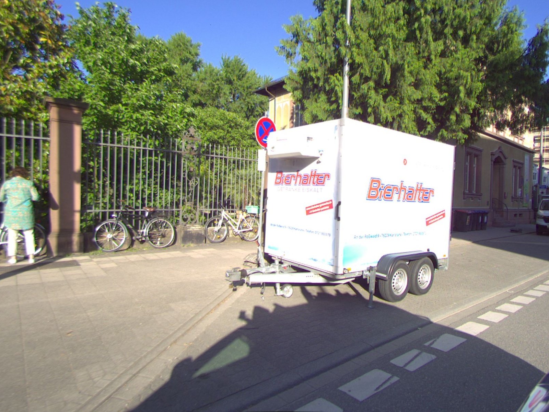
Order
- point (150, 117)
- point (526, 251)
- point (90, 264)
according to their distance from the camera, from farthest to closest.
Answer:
point (526, 251), point (150, 117), point (90, 264)

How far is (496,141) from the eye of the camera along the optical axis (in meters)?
21.6

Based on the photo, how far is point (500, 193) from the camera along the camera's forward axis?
2317 cm

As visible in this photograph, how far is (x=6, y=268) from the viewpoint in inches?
231

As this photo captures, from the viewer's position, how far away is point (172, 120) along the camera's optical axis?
9539 mm

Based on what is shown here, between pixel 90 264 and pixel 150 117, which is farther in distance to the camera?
pixel 150 117

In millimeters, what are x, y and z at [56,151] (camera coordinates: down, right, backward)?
(-1075, -4443, -7100)

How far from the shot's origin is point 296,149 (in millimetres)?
4805

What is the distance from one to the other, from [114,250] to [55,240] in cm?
112

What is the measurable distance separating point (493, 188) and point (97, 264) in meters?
23.0

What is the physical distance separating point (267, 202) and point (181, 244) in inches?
143

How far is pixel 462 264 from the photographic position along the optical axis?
8052 millimetres

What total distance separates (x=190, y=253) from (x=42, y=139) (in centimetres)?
378

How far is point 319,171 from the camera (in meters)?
4.94

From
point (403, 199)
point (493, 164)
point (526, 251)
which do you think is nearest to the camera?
point (403, 199)

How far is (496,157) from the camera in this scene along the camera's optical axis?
21.4 metres

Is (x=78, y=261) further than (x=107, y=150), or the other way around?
(x=107, y=150)

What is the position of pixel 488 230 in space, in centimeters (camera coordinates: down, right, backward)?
(120, 1085, -1691)

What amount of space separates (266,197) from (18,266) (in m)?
4.45

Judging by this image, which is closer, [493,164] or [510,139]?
[493,164]

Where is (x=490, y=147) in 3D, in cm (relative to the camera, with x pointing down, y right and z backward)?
(-352, 1363, -2098)

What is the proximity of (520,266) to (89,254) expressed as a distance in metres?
9.80

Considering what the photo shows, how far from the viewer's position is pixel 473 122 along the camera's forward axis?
13.6m
